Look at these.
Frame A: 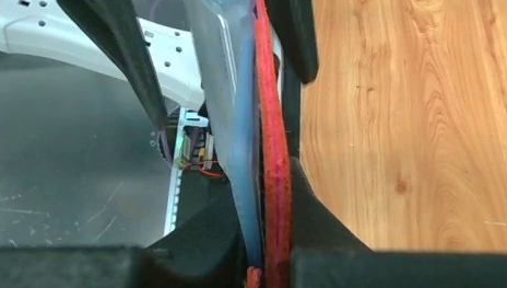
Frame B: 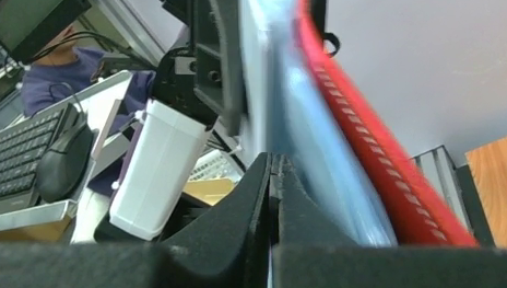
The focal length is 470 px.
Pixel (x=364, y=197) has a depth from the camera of 10.3 centimeters.
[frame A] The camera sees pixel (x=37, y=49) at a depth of 41.9 centimeters.
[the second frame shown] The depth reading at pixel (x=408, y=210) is 9.9 centimeters.
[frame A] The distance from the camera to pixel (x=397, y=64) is 58.4 centimeters.
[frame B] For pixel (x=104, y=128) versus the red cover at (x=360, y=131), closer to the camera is the red cover at (x=360, y=131).
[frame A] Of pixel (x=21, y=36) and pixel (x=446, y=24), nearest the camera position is pixel (x=21, y=36).
